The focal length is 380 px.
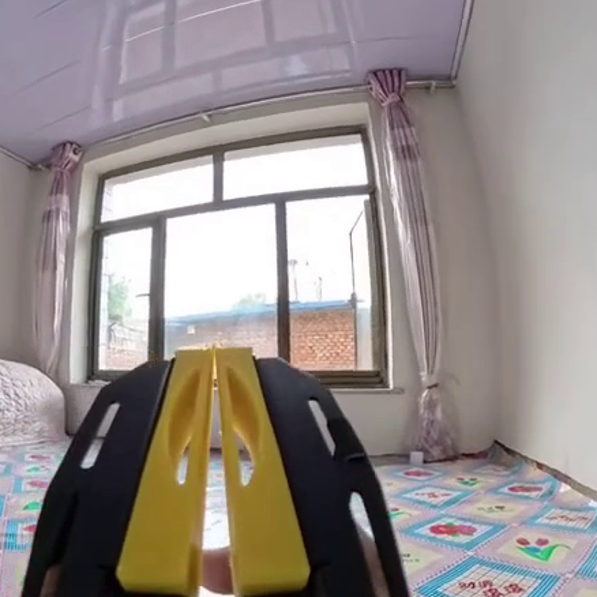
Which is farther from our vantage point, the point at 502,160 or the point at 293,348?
the point at 293,348

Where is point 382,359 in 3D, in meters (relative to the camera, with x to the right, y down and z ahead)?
(0.543, 0.375, 2.430)

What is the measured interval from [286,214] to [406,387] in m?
1.435

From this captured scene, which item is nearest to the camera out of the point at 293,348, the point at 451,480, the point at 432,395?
the point at 451,480

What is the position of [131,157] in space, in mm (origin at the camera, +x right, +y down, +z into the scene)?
(-1344, -1221, 2909)

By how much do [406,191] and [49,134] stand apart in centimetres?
276.0

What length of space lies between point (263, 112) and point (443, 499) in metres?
2.651

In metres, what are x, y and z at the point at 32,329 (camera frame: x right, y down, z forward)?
(-2.091, 0.192, 2.528)

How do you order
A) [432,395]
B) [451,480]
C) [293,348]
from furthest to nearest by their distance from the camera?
[293,348] → [432,395] → [451,480]

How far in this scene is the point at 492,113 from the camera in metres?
1.908

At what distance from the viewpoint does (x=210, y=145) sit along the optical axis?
9.554 feet

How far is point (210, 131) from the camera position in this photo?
2.760 meters

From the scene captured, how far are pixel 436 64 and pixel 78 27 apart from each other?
7.465 ft

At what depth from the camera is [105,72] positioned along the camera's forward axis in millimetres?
2137

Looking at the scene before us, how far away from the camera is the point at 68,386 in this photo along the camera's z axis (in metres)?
2.473

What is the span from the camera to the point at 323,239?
8.814 ft

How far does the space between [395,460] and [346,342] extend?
83.0cm

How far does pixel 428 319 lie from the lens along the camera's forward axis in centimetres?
211.4

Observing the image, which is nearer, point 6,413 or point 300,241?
point 6,413

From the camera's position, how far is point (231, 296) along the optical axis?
2692 millimetres

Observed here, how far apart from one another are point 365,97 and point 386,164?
59.7cm

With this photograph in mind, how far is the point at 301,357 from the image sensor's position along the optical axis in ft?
8.342

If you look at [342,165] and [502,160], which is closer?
[502,160]
